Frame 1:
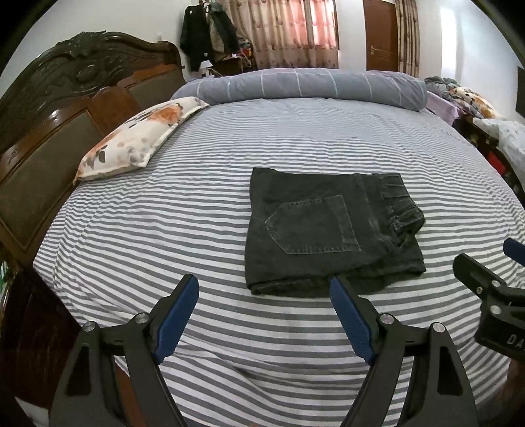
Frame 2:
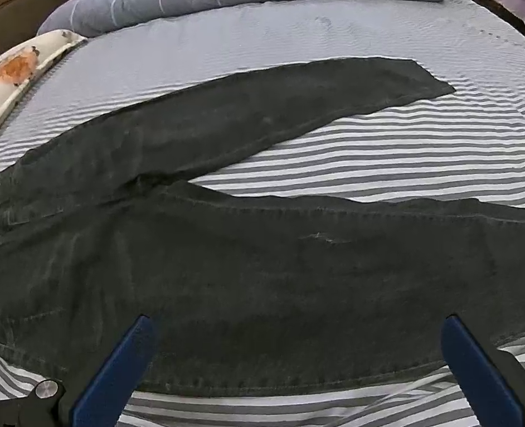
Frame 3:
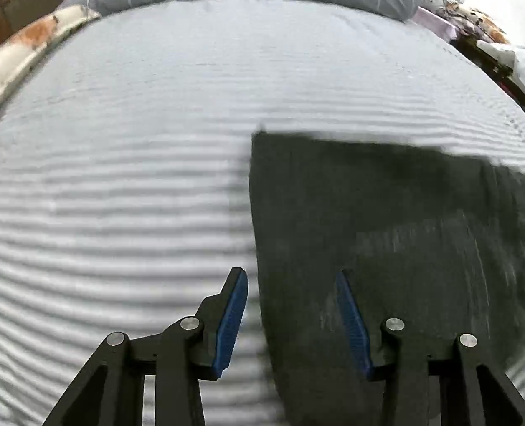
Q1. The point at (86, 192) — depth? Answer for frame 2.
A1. Depth: 44.7 cm.

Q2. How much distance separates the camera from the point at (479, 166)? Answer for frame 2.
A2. Estimated at 39.1 cm.

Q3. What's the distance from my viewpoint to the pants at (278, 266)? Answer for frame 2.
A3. That's 34.1 cm.

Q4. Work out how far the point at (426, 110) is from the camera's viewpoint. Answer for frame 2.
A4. I'd estimate 48.1 cm.

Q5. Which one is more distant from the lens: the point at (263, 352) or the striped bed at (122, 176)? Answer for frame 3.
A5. The striped bed at (122, 176), I'd say.

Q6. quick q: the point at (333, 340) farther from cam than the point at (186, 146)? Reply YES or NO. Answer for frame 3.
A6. NO

